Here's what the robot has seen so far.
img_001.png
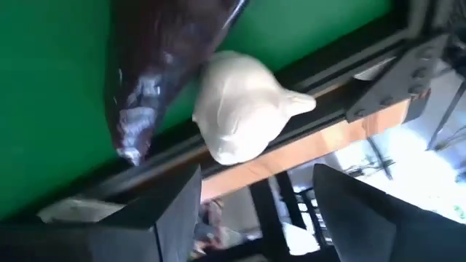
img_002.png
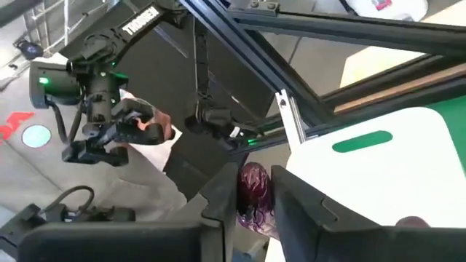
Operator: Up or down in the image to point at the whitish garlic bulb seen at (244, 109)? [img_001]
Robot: up
